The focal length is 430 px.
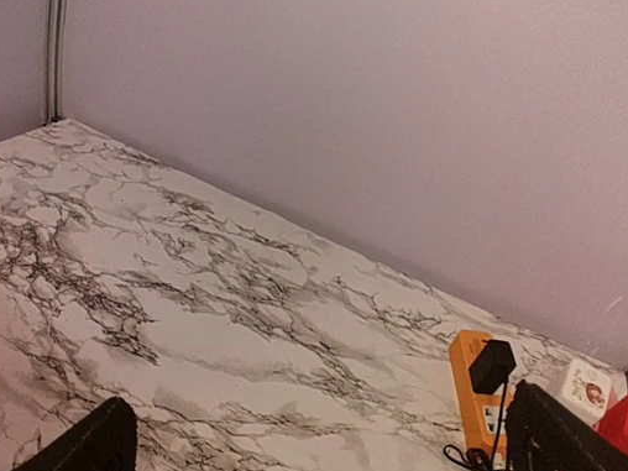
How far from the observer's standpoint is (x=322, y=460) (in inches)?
13.38

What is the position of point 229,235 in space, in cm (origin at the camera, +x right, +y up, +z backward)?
(-11.6, 0.0, -57.7)

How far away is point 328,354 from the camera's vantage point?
44.7cm

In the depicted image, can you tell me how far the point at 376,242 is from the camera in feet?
2.024

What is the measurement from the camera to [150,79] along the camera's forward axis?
658 mm

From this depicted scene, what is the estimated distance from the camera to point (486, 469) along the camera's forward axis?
334 mm

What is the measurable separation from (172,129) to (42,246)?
313mm

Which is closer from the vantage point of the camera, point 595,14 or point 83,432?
point 83,432

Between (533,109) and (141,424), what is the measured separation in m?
0.535

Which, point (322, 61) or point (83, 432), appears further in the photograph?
point (322, 61)

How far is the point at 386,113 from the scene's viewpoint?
1.745 feet

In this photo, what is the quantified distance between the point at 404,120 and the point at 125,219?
39.8 cm

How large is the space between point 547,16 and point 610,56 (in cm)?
9.0

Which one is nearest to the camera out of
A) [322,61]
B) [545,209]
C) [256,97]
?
[545,209]

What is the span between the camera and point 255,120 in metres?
0.612

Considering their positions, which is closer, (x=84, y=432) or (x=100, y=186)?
(x=84, y=432)

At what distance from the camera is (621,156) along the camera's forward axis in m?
0.426

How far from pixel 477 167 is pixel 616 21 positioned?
0.259 m

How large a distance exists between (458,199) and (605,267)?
23.3cm

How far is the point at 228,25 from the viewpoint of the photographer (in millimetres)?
564

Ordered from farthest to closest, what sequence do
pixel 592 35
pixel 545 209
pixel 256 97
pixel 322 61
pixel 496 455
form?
pixel 256 97 → pixel 322 61 → pixel 545 209 → pixel 592 35 → pixel 496 455

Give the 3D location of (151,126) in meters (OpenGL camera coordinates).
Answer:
(-0.288, 0.189, -0.699)

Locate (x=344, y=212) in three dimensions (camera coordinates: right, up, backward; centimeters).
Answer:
(4.4, 3.4, -61.7)
